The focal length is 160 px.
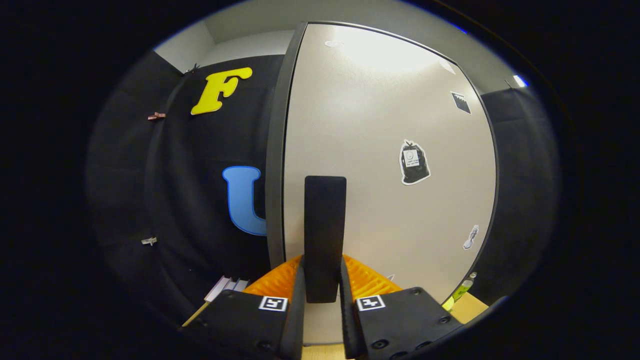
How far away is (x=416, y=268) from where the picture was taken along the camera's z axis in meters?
0.190

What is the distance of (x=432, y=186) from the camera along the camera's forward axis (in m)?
0.183

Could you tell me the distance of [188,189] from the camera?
52.5 centimetres

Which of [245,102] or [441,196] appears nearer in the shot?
[441,196]

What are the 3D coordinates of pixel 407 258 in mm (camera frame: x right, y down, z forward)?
(117, 114, 186)

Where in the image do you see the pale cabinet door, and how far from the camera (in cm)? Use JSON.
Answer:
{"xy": [390, 150], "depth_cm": 17.2}

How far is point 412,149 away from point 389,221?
0.104 meters

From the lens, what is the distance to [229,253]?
573mm

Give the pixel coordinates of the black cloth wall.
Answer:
(165,200)

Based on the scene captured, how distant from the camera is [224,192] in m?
0.579

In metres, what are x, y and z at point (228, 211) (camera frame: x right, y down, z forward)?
(-0.386, 0.116, 0.582)

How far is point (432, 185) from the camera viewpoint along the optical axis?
0.183 meters

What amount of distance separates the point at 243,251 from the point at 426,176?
2.332 ft

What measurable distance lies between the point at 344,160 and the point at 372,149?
0.036m

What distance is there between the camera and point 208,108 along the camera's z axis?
541 millimetres

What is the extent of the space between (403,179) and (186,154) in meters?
0.799

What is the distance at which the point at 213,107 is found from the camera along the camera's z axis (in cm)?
54.7

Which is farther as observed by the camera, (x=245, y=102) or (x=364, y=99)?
(x=245, y=102)

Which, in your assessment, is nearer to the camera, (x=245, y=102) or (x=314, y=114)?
(x=314, y=114)
